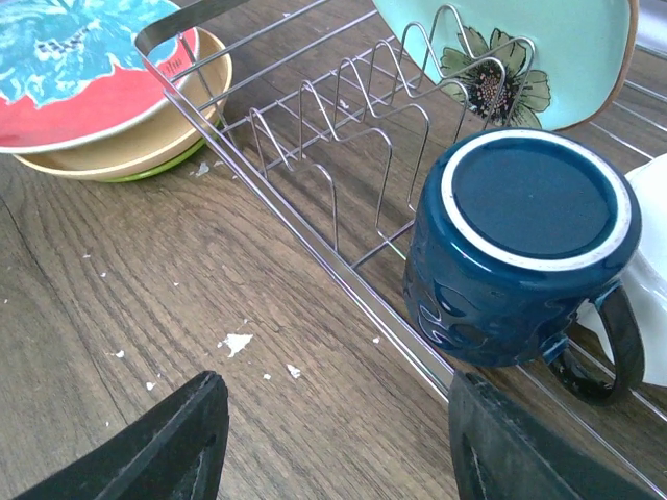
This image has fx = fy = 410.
> Should a stitched panorama frame go on the right or left edge to reveal more space on the side of the gripper opposite the dark blue mug?
Options: left | right
left
> If you stood in front of the camera, facing it, which way, left or right, would you turn your head to look straight at the plate at (77, 85)?
Options: left | right
right
